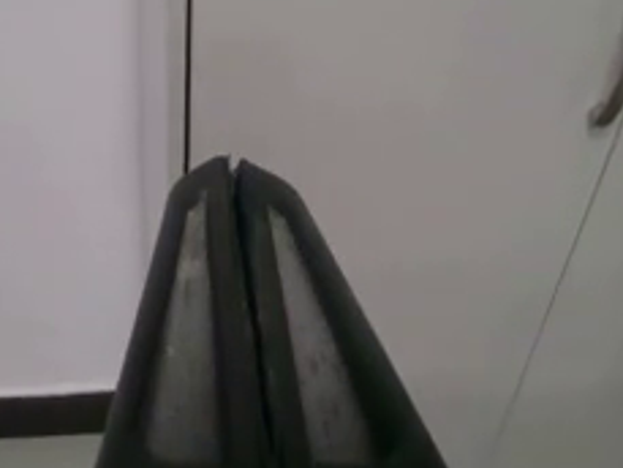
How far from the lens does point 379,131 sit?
17.02 inches

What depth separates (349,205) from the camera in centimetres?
45.9

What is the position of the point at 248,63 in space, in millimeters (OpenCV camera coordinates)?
(-29, -74, 388)

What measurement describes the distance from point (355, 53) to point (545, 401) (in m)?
0.315

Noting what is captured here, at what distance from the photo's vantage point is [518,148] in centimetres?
46.3

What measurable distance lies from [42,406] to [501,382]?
0.472 meters

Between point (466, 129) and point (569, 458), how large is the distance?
0.324 metres

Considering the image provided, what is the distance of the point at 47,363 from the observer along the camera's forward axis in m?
0.823

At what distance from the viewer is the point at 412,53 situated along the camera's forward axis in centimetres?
40.9

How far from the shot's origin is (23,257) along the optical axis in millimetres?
733

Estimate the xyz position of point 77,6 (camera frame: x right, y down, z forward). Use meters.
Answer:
(-0.166, -0.161, 0.608)

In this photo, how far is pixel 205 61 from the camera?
14.99 inches

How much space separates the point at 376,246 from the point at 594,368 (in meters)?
0.200

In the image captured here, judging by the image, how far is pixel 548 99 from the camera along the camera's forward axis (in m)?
0.447

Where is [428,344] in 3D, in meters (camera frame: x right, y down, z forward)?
(0.067, 0.066, 0.549)

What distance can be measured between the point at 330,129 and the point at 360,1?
6.5 cm

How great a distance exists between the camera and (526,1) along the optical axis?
0.408m

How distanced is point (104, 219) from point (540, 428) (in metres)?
0.367
